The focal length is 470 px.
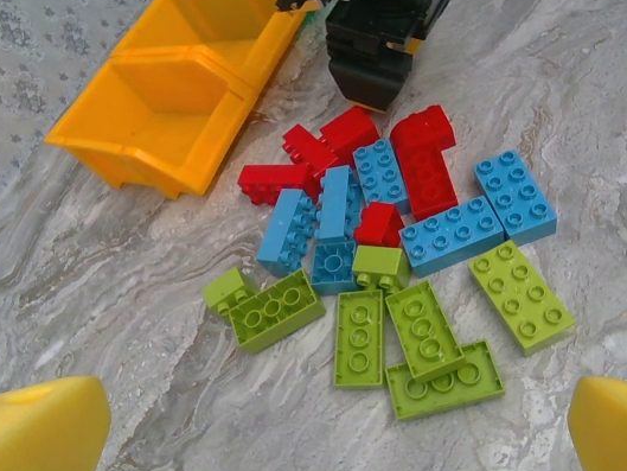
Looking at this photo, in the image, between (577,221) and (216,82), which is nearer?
(577,221)

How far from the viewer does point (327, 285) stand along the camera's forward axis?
323 mm

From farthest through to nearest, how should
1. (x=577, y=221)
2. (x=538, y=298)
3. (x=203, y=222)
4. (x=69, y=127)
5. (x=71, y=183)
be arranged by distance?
(x=71, y=183) → (x=69, y=127) → (x=203, y=222) → (x=577, y=221) → (x=538, y=298)

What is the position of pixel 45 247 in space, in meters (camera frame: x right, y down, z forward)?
(-0.290, 0.013, 0.511)

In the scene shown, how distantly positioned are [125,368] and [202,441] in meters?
0.102

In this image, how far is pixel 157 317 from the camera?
1.305 feet

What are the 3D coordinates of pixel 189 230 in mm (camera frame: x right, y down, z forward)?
(-115, -5, 436)

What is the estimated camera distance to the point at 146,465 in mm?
331

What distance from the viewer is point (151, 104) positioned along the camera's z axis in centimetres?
54.2

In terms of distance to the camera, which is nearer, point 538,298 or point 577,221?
point 538,298

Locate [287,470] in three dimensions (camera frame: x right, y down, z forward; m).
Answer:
(-0.016, 0.147, 0.291)

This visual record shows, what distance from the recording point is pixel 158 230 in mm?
453

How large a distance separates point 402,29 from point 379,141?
87mm

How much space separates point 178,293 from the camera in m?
0.402

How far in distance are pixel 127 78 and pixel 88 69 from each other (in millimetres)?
260

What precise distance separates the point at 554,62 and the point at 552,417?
27.8 centimetres

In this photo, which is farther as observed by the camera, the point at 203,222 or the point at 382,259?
the point at 203,222

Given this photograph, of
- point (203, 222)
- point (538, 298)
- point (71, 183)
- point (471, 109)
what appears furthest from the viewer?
point (71, 183)

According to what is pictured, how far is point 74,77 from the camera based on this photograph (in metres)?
0.697

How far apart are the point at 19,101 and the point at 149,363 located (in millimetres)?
470

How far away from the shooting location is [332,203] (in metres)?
0.345

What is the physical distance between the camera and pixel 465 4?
448 millimetres

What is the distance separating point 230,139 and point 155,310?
16.9 centimetres
